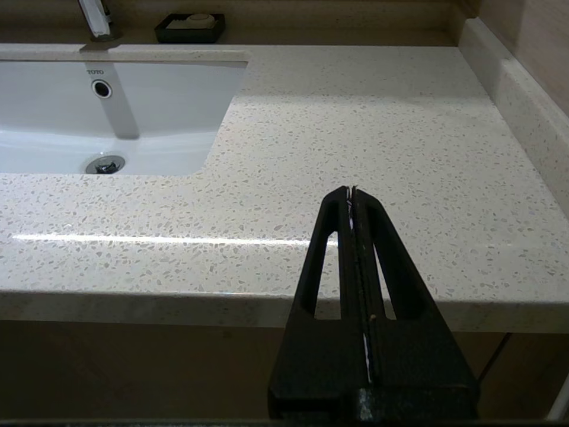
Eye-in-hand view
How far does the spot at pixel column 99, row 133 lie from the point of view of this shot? 0.649 m.
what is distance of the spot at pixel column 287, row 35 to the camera 0.575 m.
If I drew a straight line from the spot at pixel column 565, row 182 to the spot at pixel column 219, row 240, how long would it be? 0.259 m.
